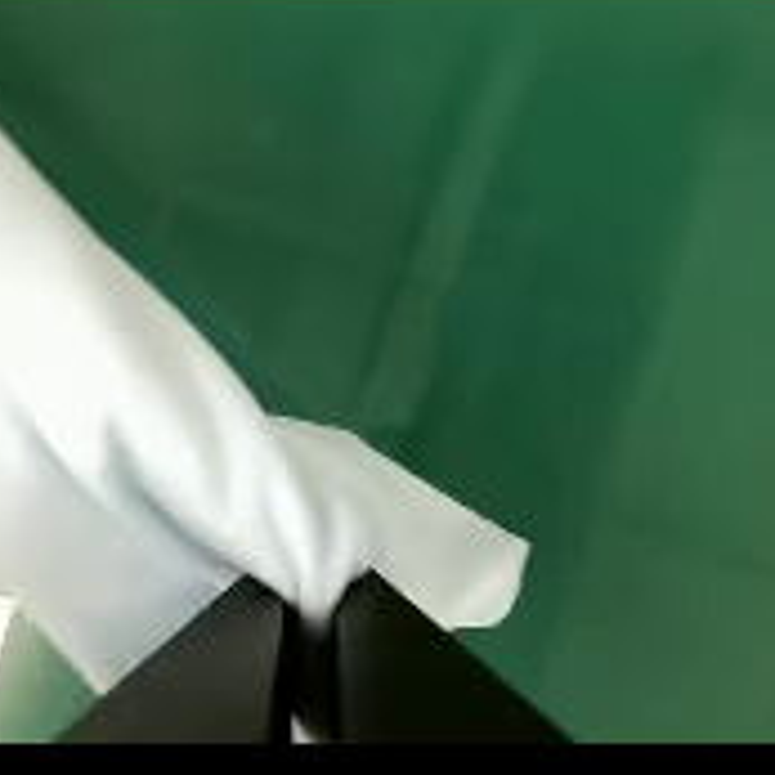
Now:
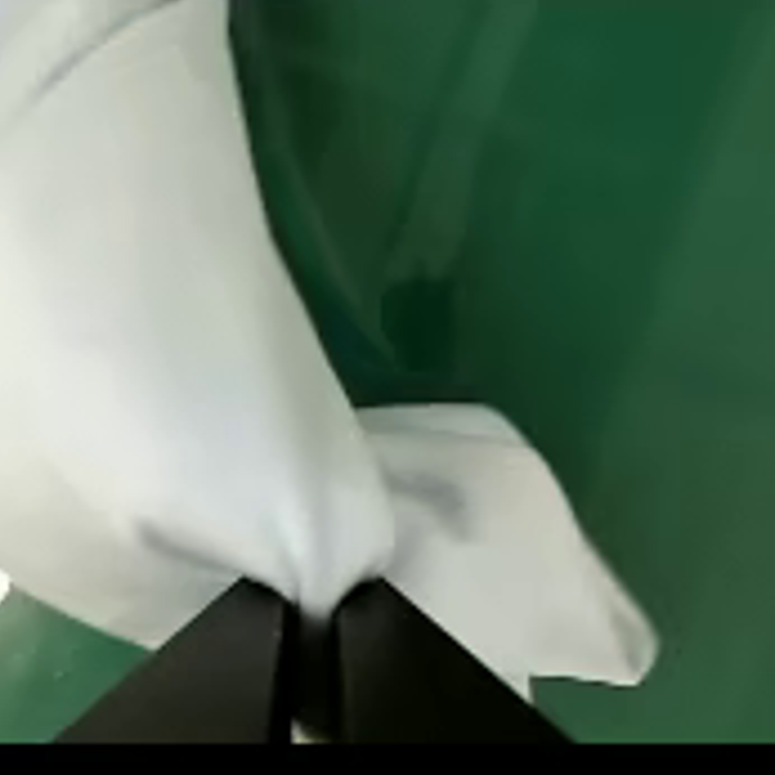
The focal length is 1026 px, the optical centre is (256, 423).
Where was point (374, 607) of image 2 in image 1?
on the gripper
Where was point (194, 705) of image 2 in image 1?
on the gripper
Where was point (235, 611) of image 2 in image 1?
on the gripper
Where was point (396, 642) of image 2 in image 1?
on the gripper
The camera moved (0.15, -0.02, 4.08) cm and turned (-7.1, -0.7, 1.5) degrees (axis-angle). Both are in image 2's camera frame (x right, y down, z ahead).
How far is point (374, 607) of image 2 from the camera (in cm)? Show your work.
In image 1: it moves with the camera, so can't triangulate
Depth ≈ 14.4 cm
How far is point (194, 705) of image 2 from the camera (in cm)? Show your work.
In image 1: it moves with the camera, so can't triangulate
Depth ≈ 11.2 cm
